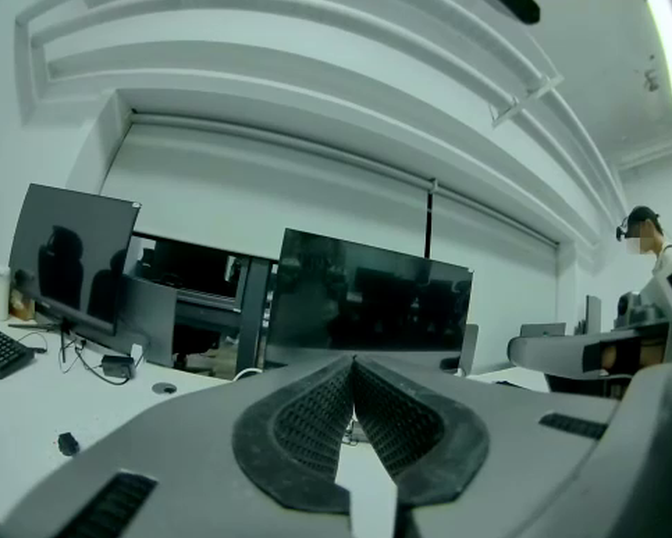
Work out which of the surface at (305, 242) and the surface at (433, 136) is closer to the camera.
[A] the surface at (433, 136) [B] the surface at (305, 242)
[B] the surface at (305, 242)
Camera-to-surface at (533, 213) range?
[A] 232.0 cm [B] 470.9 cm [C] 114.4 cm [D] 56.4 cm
[C] 114.4 cm
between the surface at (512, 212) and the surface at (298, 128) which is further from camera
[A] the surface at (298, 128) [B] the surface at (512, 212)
[B] the surface at (512, 212)
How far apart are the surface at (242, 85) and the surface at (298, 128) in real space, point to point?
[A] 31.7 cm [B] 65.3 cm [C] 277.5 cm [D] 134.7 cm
[A] 31.7 cm
